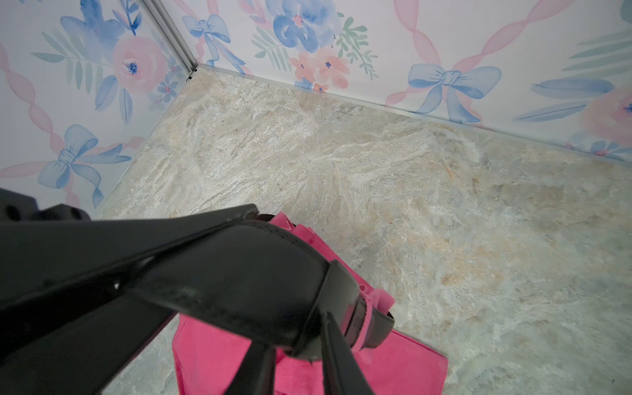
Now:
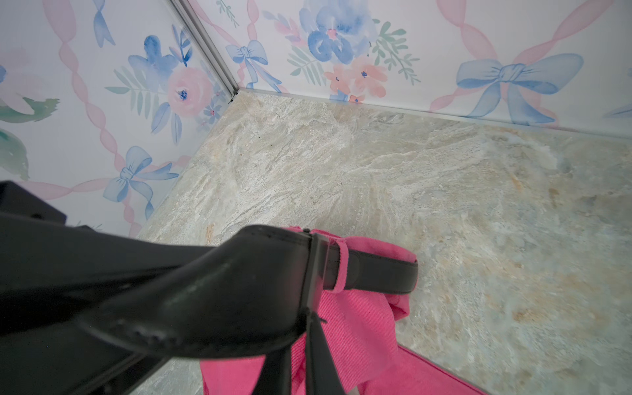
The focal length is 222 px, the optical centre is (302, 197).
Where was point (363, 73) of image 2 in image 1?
[327, 63]
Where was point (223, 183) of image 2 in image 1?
[184, 168]
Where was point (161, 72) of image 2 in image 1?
[104, 40]
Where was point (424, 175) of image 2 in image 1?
[379, 165]
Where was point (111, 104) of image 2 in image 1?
[42, 75]
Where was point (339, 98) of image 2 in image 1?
[304, 85]
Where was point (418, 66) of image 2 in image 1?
[376, 63]
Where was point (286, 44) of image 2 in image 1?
[250, 24]
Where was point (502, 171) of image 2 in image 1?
[440, 163]
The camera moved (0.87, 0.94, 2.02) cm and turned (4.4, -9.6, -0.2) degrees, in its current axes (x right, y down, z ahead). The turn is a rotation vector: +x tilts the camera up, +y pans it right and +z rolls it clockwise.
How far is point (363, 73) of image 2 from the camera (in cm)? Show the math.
Same point in image 1: (327, 63)
Lens distortion: small, but non-square pixels can throw off triangulation
Estimated depth ≈ 47.9 cm
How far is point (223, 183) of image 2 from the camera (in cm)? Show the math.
Same point in image 1: (184, 168)
Lens distortion: small
Corrected for the turn = (184, 168) rotated by (-4.4, 9.6, 0.2) degrees = (229, 186)
Disparity in x = 229 − 223 = 6 px, too small to triangulate
Estimated depth ≈ 53.9 cm
